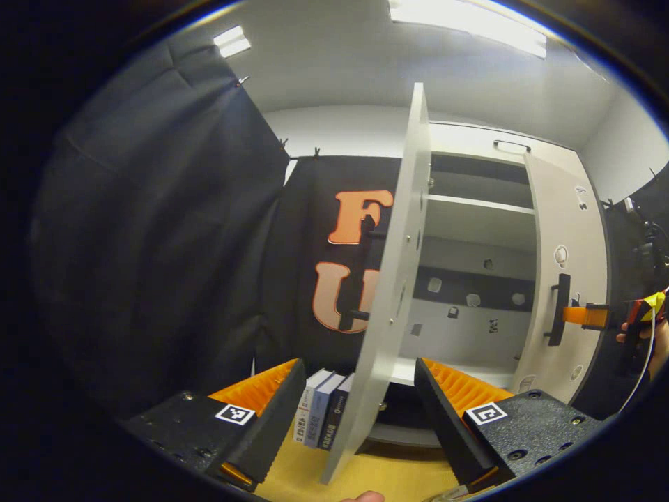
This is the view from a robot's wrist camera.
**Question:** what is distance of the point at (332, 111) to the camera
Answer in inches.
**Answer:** 69.8 inches.

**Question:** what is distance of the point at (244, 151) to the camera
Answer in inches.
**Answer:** 29.1 inches.

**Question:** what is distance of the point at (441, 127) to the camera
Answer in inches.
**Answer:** 19.9 inches.

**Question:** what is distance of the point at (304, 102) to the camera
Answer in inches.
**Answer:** 74.6 inches.

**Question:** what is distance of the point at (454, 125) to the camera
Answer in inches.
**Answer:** 19.4 inches.

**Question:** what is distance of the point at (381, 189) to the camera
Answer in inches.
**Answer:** 39.4 inches.

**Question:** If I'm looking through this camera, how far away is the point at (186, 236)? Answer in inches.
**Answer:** 21.5 inches.

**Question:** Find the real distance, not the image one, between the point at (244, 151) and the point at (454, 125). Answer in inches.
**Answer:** 29.3 inches.

